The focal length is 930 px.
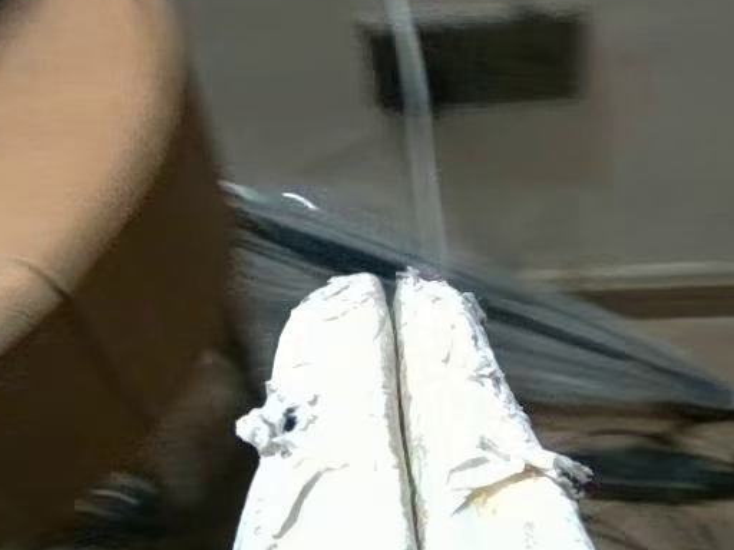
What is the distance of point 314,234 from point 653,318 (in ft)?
1.254

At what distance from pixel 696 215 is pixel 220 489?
1.794ft

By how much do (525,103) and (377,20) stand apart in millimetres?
152

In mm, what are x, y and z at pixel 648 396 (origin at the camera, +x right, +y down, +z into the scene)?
(279, 122, 935)

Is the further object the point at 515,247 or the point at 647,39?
the point at 515,247

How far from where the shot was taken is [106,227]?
1.253 feet

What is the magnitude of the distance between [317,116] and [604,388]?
1.273 ft

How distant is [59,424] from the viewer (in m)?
0.413

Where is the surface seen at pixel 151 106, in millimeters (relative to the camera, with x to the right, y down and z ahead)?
(-93, -71, 401)

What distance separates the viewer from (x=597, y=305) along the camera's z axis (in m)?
1.002

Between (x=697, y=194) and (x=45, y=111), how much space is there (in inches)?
26.18

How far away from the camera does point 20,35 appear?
44.8cm

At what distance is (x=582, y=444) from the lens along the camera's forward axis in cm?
94.7

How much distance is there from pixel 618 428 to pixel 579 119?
1.057 ft

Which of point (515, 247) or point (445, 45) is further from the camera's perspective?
point (515, 247)

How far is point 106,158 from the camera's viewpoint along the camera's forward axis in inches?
15.26

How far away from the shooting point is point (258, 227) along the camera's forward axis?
0.894m

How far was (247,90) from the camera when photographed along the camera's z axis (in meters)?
0.820

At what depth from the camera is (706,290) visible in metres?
0.985

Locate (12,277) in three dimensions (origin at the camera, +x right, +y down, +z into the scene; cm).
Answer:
(-13.9, 0.1, 35.8)
